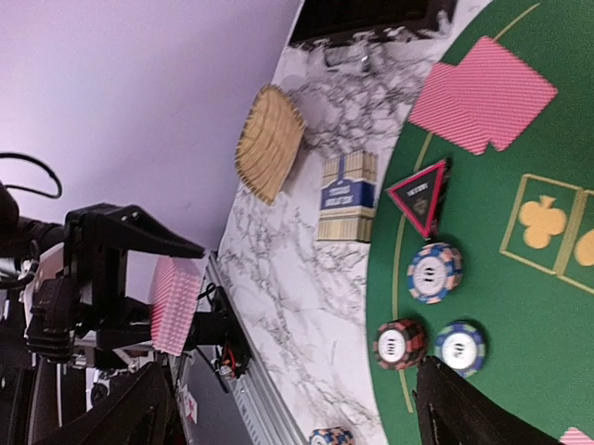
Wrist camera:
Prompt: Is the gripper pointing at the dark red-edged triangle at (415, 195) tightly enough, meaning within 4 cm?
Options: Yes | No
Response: No

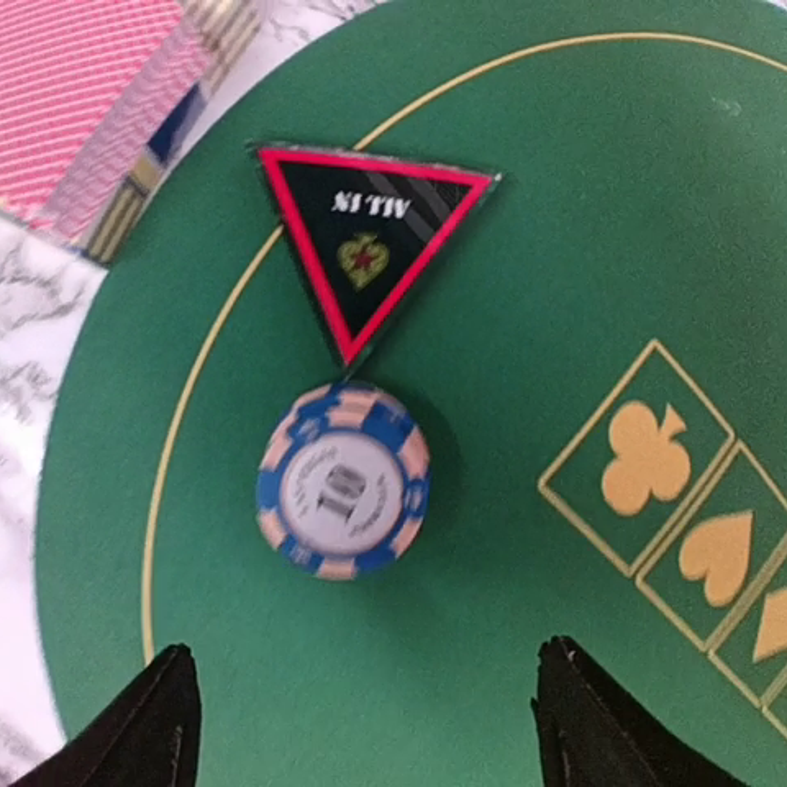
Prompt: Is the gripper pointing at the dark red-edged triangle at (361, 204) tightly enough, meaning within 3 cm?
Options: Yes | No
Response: No

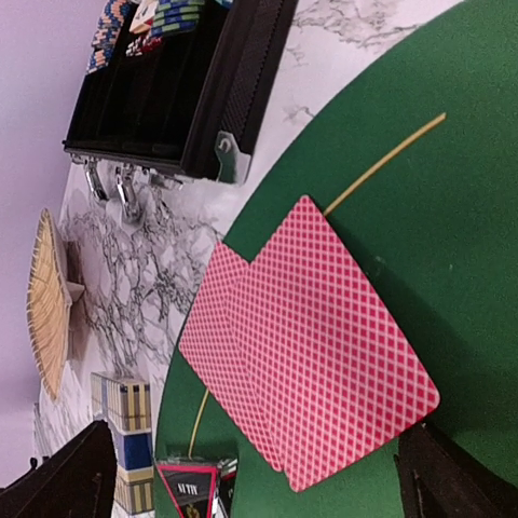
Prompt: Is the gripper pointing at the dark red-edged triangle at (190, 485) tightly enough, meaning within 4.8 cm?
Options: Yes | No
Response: No

